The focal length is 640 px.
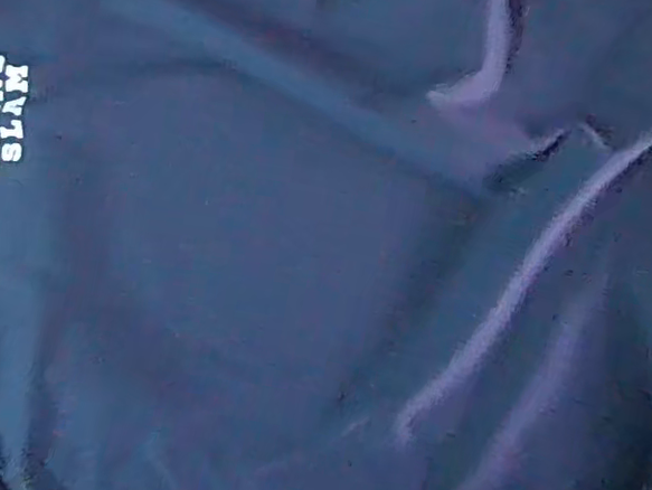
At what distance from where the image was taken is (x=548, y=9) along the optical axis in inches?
16.80

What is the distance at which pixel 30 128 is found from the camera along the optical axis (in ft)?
1.422

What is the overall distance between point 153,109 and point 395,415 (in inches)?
10.75

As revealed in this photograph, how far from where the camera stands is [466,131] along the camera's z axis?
0.434 meters

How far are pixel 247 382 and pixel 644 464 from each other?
0.860ft

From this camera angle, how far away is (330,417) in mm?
456

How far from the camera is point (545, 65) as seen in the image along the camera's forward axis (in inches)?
16.61

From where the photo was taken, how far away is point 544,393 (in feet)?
1.448

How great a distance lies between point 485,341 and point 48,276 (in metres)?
0.310

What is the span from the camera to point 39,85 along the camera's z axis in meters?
0.432

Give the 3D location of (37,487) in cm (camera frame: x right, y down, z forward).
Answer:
(-20.9, 17.4, 45.2)

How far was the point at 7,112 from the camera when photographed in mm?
427

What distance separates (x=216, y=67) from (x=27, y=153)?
14.8cm

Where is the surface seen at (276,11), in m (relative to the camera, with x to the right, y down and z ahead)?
(-0.036, -0.165, 0.443)

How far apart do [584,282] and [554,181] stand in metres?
0.068

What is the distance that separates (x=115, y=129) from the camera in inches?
17.49

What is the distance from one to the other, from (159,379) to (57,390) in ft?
0.239

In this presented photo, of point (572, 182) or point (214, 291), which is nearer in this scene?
point (572, 182)

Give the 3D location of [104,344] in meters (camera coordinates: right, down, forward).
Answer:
(-0.162, 0.072, 0.456)
